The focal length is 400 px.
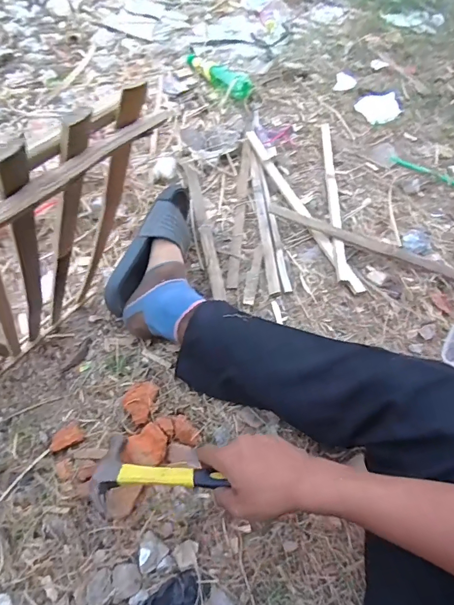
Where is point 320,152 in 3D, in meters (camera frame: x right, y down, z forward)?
(0.215, -0.344, 0.910)

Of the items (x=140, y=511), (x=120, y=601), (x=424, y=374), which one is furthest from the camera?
(x=140, y=511)

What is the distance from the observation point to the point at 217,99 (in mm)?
1046

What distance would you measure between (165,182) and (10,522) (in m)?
0.643

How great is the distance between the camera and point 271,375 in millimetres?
513

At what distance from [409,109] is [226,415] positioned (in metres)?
0.880

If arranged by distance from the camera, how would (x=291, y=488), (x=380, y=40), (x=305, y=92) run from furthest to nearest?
(x=380, y=40)
(x=305, y=92)
(x=291, y=488)

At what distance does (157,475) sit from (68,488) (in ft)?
0.495

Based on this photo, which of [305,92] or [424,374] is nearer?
[424,374]

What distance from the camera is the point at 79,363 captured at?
0.633 meters

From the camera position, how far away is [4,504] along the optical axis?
1.670 ft

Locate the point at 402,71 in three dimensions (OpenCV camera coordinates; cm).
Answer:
(47.9, -63.0, 108.5)

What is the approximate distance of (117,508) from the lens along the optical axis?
0.509 m

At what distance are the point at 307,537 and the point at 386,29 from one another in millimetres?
1378

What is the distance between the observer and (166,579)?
0.462m

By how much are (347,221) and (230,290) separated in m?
0.280

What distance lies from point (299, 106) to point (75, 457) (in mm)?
939

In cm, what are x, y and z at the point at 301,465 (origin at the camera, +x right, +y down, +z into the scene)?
(6.7, 14.9, 36.2)

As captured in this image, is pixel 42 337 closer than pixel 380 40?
Yes

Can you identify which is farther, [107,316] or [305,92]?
[305,92]

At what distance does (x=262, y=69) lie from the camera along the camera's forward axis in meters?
1.102

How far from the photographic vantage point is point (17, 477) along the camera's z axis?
528mm

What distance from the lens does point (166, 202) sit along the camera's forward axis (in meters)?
0.682
